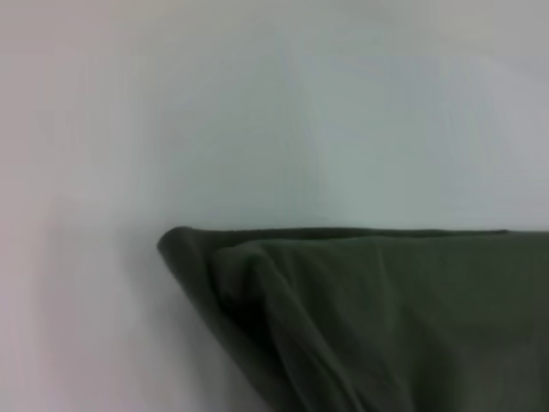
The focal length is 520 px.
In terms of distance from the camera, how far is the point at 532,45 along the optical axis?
56.0 cm

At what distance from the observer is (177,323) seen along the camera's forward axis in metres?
0.212

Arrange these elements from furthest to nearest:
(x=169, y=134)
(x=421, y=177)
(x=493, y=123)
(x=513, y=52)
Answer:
(x=513, y=52) > (x=493, y=123) > (x=421, y=177) > (x=169, y=134)

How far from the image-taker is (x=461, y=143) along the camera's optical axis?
391mm

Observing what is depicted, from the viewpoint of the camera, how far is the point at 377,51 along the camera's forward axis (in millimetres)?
388

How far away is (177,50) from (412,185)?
6.55 inches

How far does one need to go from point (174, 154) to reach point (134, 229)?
0.046m

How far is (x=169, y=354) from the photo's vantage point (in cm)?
20.5

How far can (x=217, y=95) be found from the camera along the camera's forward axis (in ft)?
0.921

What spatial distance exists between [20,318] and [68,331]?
0.017 metres

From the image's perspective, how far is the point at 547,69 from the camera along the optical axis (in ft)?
1.813

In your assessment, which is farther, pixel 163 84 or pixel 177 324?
pixel 163 84

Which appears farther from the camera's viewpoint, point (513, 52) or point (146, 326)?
point (513, 52)

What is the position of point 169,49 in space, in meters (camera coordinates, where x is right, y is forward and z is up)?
(-0.052, 0.277, 0.085)

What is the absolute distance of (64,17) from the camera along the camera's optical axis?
250 millimetres

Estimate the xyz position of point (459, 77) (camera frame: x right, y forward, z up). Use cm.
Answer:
(15.8, 43.7, 10.9)

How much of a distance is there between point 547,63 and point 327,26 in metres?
0.321
